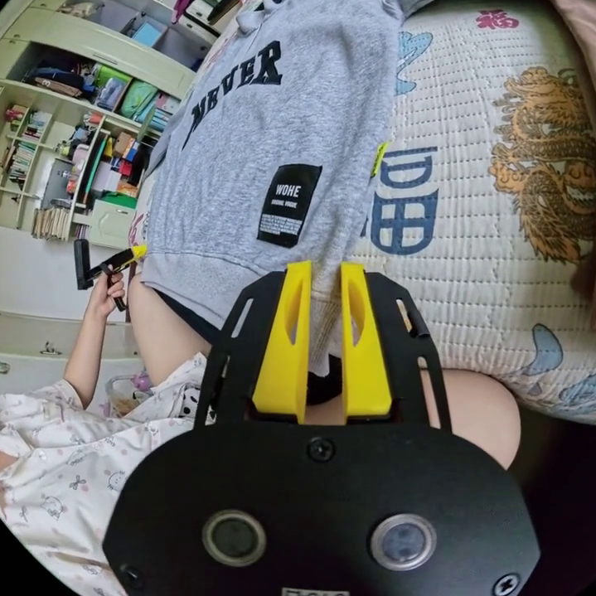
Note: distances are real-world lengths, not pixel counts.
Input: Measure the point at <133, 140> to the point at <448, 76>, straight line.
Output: around 255.1 cm
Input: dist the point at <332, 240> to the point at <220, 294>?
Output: around 14.1 cm
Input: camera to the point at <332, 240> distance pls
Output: around 15.7 cm
